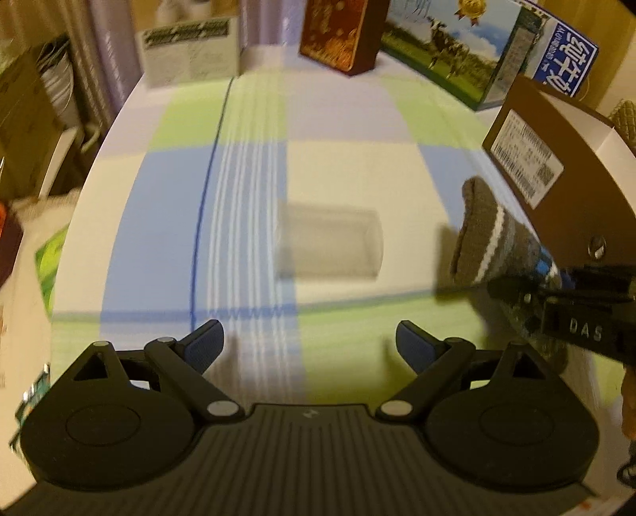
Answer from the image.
Can the camera see the white carton right now? True or false? true
Where in the image can you see a red-brown box? If something is missing from the image, reply NOT_FOUND. column 341, row 35
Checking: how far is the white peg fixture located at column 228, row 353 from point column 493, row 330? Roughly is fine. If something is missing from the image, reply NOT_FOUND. NOT_FOUND
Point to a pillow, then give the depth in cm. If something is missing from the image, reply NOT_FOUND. NOT_FOUND
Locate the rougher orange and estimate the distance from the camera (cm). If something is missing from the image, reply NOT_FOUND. NOT_FOUND
